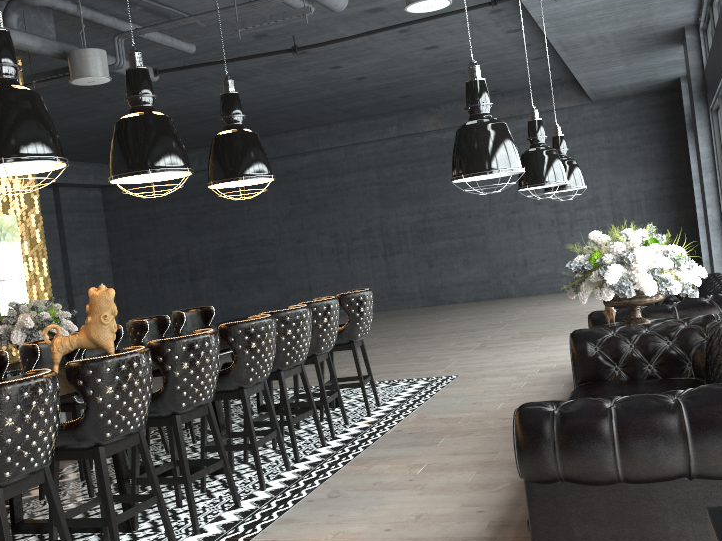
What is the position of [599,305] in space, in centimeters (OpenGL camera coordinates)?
(401, -59, -1495)

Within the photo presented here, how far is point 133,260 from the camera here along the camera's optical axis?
22.1 meters

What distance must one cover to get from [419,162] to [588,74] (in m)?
5.64

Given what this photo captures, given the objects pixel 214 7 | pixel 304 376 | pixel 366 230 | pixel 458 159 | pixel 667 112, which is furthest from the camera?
pixel 366 230

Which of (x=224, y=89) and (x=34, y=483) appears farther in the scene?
(x=224, y=89)

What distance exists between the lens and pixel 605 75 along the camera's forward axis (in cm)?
1486

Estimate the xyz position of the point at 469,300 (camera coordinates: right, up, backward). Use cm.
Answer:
(237, -65, -1938)

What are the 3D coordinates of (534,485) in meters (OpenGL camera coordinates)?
(0.67, -0.82, -3.41)

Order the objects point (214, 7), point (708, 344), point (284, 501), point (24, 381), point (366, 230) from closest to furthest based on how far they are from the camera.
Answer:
point (24, 381) < point (708, 344) < point (284, 501) < point (214, 7) < point (366, 230)

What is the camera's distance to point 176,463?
548 cm

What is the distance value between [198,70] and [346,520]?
9380 mm

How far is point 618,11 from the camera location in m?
10.3

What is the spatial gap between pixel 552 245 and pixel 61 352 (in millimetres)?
14458

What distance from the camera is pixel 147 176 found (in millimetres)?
6791

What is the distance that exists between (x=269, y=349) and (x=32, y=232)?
17.3ft

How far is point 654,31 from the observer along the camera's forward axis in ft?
38.6

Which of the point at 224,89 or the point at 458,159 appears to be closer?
the point at 458,159

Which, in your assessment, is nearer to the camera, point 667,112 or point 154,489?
point 154,489

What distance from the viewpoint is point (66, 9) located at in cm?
819

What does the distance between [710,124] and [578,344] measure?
24.5 ft

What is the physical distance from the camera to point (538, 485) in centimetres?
340

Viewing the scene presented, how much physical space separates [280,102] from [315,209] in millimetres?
4427

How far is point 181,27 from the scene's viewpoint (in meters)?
10.5
